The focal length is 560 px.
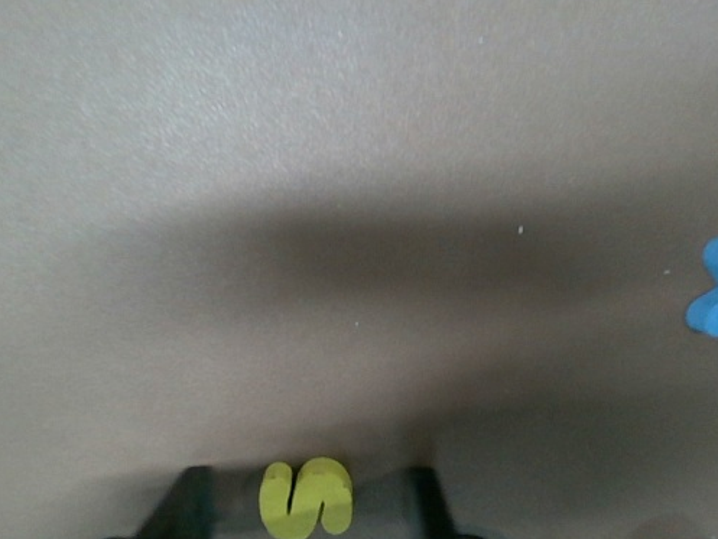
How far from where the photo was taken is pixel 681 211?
0.467 ft

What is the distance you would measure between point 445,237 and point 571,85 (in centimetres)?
4.7

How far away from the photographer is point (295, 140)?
0.444 ft

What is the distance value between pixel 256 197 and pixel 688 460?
13.7cm

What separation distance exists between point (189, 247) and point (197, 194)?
0.013 metres

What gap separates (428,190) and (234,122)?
5.0 centimetres

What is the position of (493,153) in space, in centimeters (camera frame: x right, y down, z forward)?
(3.3, -2.8, 13.8)

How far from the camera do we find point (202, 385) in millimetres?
145

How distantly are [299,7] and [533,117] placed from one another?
6.1 cm

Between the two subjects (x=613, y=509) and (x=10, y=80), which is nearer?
(x=10, y=80)

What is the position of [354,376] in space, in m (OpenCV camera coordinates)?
(-0.001, 0.028, 0.146)

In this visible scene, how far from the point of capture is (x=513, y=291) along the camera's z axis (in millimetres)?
144

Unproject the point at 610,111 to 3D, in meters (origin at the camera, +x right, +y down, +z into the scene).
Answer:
(0.061, -0.038, 0.137)

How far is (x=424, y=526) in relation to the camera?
12.6 cm

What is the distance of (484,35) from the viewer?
0.133 metres

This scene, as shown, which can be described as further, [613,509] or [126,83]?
[613,509]

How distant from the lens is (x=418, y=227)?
140 mm

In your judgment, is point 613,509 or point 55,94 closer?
point 55,94

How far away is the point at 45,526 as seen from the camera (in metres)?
0.149

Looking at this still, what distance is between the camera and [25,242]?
0.447 feet

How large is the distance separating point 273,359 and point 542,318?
7.0cm
